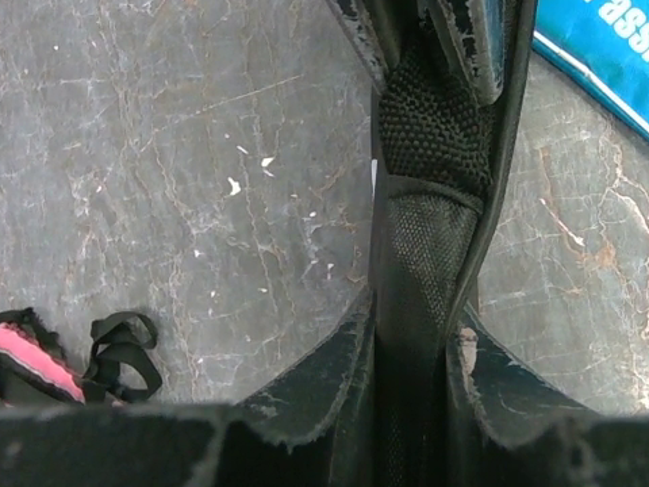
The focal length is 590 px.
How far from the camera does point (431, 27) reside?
0.098 metres

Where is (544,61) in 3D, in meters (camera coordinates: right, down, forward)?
(0.119, -0.099, 0.300)

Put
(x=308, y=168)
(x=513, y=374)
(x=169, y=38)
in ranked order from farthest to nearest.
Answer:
(x=169, y=38)
(x=308, y=168)
(x=513, y=374)

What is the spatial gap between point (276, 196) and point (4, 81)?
0.206m

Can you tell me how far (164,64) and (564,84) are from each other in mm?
241

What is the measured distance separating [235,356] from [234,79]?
0.542 ft

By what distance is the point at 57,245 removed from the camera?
40.1 cm

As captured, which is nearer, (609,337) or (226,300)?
(609,337)

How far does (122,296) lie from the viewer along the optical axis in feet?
1.265

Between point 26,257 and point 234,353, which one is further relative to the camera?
point 26,257

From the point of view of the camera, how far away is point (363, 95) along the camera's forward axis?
13.16 inches

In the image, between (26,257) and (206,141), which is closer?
(206,141)

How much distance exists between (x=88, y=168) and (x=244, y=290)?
0.426 feet

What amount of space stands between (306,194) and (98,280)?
0.146 meters

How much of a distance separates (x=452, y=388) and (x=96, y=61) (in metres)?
0.372

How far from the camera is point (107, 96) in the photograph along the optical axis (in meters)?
0.389

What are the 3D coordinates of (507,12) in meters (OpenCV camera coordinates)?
(0.033, -0.042, 0.101)

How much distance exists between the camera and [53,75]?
15.84 inches

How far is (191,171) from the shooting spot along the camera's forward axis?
0.370 m

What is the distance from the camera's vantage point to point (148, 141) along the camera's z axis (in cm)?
38.0

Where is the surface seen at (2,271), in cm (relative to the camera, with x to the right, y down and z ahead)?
(-20.5, 1.7, 41.4)

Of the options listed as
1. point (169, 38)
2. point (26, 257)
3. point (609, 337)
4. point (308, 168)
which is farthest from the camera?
point (26, 257)

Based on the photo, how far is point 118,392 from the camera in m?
0.379
